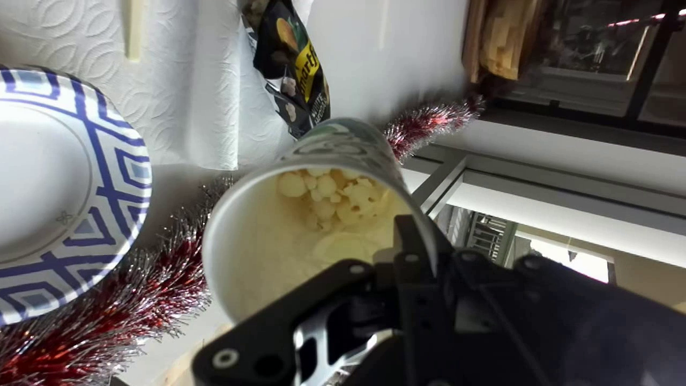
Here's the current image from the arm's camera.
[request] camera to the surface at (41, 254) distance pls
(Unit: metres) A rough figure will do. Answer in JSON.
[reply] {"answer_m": 0.26}
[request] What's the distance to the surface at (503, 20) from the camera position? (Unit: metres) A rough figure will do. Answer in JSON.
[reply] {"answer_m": 1.01}
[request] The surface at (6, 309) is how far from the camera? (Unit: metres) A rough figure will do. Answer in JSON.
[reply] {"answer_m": 0.23}
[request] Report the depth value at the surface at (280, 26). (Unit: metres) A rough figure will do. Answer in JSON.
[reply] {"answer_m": 0.36}
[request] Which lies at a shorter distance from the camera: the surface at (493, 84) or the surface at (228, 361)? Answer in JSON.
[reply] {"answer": "surface at (228, 361)"}
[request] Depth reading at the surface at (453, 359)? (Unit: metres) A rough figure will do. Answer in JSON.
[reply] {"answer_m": 0.08}
